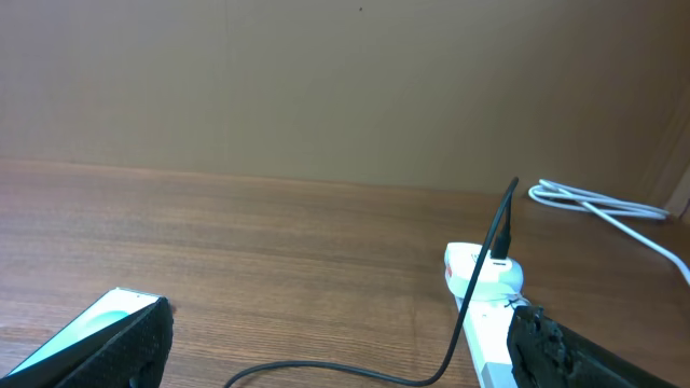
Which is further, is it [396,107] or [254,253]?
[396,107]

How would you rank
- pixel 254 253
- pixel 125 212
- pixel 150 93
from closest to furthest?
pixel 254 253, pixel 125 212, pixel 150 93

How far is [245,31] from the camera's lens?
21.35 inches

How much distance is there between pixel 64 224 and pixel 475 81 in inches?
25.00

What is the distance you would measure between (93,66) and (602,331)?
31.44 inches

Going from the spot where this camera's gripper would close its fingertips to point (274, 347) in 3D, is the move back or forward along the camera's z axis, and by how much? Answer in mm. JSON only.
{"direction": "forward", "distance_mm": 215}

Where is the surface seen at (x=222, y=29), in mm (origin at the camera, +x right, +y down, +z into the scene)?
(-186, -255, 543)

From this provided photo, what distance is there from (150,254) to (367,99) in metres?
0.389

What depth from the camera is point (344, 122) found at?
596 millimetres

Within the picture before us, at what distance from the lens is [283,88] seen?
0.577 metres

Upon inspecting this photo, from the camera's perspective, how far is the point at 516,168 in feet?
2.014

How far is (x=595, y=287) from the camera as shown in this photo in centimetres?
41.1

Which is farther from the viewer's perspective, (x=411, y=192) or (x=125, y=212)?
(x=411, y=192)

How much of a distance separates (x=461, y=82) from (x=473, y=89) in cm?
2.3

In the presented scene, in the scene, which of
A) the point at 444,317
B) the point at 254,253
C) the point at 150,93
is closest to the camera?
the point at 444,317

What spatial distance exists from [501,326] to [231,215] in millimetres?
379

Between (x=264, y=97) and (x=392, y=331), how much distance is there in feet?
1.395

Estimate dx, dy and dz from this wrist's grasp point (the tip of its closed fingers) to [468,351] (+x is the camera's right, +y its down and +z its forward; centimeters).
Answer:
(11.6, 11.0, 22.1)

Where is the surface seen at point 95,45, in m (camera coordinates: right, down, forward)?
(-0.402, -0.241, 0.565)

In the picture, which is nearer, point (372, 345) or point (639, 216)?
point (372, 345)

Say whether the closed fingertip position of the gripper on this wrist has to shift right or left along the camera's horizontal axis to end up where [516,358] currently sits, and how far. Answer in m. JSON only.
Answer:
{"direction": "right", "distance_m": 0.046}

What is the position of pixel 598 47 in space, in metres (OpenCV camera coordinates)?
(0.387, -0.218, 0.520)

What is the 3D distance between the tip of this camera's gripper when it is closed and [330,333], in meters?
0.252

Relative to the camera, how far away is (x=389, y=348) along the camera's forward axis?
0.315 m

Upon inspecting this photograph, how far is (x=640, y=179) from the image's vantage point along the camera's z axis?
607 millimetres

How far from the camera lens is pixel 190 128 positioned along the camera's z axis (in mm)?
618

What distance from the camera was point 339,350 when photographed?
31.0cm
